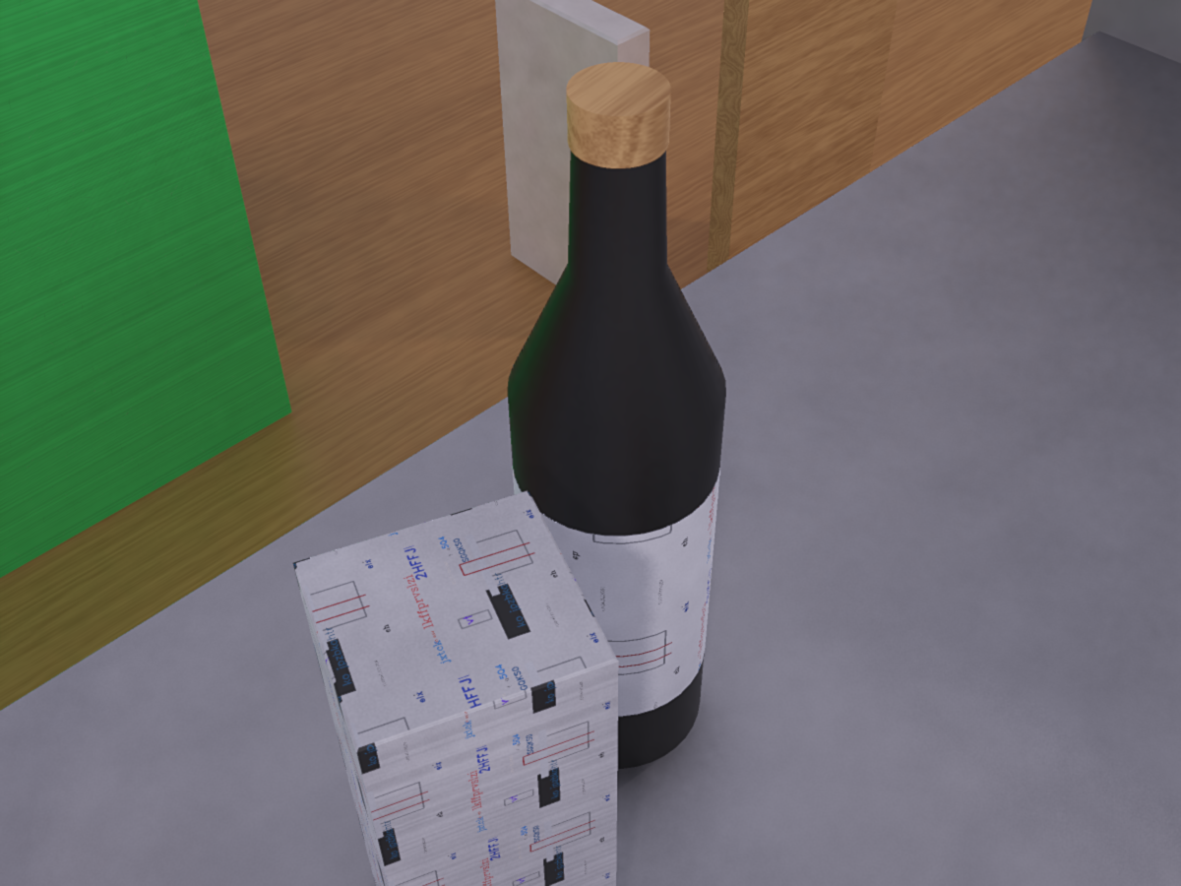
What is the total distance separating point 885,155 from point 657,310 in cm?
213.3

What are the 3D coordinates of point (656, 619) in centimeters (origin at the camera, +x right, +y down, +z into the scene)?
(2.5, 6.6, 50.1)

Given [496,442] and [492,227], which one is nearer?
[496,442]

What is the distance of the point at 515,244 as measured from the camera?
220.1cm

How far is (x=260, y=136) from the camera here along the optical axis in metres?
2.499

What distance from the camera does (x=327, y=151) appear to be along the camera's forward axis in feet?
8.075

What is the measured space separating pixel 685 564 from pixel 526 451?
0.252ft

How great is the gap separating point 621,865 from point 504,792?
0.165 metres

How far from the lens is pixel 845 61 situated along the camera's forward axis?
192.8 cm

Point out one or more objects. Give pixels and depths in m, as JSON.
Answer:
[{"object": "box", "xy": [469, 701], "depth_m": 0.359}]

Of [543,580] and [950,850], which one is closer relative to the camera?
[543,580]

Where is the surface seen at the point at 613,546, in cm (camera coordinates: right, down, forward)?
(0.8, 3.6, 46.7)

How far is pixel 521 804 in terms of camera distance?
0.400 meters

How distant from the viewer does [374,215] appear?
91.22 inches

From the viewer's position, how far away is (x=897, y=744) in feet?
1.889

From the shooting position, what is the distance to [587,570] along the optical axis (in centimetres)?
47.8

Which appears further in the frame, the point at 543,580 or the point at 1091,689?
the point at 1091,689

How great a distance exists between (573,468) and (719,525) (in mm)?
236
